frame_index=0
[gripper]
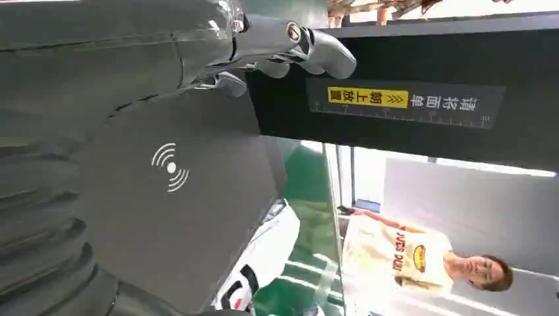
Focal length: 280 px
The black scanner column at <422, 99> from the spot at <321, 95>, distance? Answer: I'd say 11.3 cm.
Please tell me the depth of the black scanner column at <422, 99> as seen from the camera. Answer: Approximately 28.9 cm.
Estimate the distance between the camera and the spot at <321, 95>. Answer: Approximately 34.7 cm.
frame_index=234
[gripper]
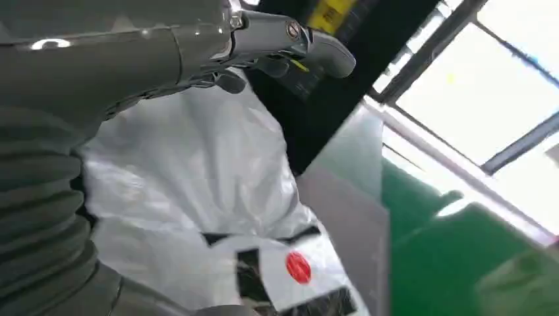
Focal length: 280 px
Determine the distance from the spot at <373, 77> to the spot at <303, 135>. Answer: Around 10.5 cm.
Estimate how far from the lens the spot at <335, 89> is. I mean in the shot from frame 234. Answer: I'd estimate 29.6 cm.
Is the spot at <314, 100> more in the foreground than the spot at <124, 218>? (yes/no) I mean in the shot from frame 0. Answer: No.
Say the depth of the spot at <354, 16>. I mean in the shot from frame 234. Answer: 24.9 cm from the camera.
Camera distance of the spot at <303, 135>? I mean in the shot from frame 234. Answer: The camera is 34.2 cm from the spot at <303, 135>.
